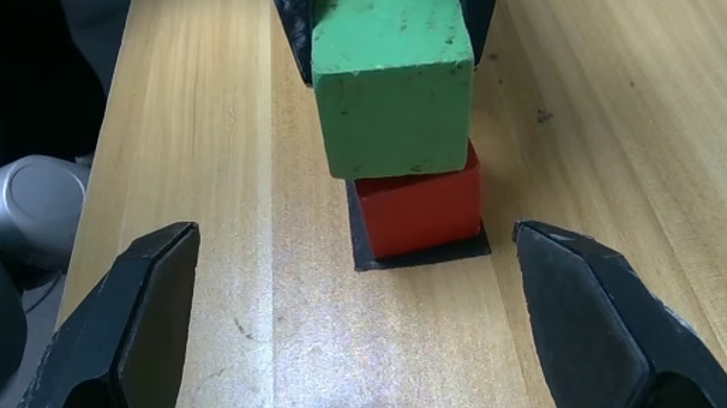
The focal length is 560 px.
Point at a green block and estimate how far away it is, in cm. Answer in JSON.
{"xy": [393, 50], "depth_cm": 14.3}
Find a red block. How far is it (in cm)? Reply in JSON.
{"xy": [411, 212], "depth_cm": 19.2}
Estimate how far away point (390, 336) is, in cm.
19.4
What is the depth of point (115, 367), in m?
0.08
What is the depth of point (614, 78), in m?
0.24
